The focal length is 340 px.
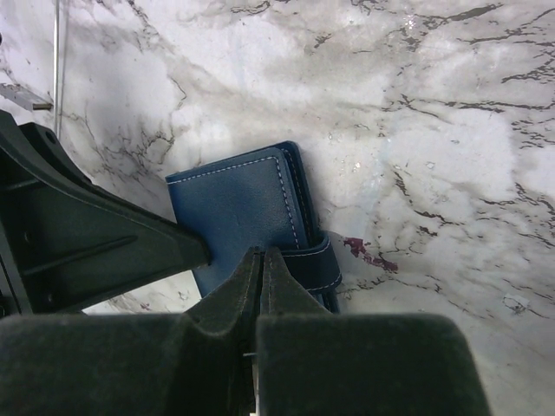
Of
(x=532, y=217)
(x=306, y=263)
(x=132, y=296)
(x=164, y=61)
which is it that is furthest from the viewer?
(x=132, y=296)

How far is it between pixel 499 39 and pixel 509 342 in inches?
4.17

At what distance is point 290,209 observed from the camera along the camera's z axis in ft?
0.484

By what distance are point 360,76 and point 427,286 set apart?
0.087 meters

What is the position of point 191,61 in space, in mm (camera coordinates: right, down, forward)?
(-46, -77, 174)

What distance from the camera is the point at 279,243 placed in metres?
0.153

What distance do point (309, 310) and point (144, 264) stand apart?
0.386 ft

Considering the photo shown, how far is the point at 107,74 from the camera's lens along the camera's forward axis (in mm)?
217

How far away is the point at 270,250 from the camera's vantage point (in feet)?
0.456

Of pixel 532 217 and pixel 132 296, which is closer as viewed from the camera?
pixel 532 217

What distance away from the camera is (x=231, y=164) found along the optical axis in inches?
6.07

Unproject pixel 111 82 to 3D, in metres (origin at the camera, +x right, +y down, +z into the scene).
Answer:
(-0.109, -0.082, 0.217)

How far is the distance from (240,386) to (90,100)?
242 millimetres

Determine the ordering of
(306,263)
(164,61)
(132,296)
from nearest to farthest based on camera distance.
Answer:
(306,263) < (164,61) < (132,296)

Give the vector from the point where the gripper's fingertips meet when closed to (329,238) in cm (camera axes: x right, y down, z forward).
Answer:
(2.9, -0.6, 0.8)

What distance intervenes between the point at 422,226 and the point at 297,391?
0.383 feet

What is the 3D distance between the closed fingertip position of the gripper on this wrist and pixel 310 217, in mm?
25

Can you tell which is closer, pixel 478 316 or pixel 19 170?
pixel 478 316

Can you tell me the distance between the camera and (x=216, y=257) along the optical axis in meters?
0.176

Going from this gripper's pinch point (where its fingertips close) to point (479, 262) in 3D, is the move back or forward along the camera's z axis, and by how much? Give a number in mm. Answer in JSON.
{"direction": "back", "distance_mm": 25}

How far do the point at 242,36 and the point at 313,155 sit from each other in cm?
6.3

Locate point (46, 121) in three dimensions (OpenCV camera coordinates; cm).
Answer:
(-19.6, -7.5, 28.2)

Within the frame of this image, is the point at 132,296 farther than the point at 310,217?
Yes

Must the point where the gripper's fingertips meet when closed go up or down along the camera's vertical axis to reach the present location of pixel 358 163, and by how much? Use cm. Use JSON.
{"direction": "up", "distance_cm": 3.9}

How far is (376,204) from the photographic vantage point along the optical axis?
140 mm

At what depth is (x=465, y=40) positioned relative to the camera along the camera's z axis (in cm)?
10.7

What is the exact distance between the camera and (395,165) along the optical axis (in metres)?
0.131
